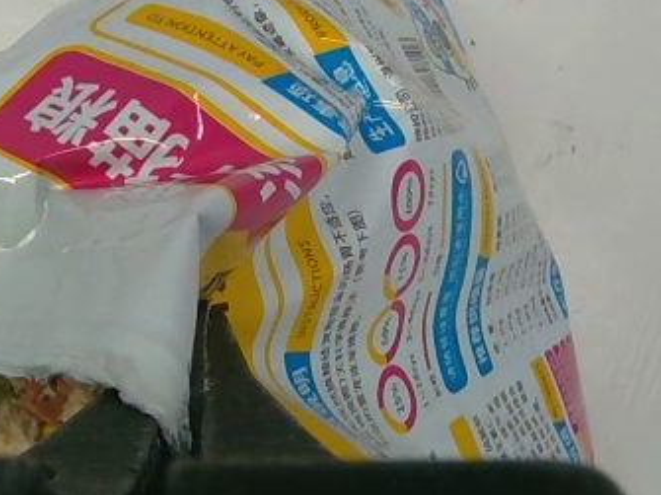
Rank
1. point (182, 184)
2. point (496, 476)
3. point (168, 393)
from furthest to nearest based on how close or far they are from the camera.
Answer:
point (182, 184) > point (168, 393) > point (496, 476)

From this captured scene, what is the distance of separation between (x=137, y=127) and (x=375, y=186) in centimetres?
6.8

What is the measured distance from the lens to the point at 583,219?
423 millimetres

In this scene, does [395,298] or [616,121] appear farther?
[616,121]

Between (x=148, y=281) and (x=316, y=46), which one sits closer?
(x=148, y=281)

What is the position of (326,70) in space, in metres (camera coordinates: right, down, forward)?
(-0.001, -0.045, 0.195)

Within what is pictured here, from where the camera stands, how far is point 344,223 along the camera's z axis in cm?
18.5

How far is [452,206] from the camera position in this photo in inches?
9.13

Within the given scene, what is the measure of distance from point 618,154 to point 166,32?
31.6cm

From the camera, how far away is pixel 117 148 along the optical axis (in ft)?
0.486

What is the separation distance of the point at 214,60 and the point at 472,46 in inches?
11.05

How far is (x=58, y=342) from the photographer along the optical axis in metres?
0.116

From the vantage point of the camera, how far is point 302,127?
16.8 cm

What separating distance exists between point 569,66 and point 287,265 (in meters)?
0.310

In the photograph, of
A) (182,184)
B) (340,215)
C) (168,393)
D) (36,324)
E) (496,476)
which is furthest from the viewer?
(340,215)

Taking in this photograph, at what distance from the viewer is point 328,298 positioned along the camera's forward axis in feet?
0.593

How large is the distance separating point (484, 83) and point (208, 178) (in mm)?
303

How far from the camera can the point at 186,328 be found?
0.381ft

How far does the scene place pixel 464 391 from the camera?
0.748 feet

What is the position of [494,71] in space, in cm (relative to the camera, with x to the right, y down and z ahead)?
(8.6, -9.4, 42.3)

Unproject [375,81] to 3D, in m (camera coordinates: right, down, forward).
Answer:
(0.012, -0.044, 0.208)

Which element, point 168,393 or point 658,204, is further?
point 658,204

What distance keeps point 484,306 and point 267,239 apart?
10.7cm
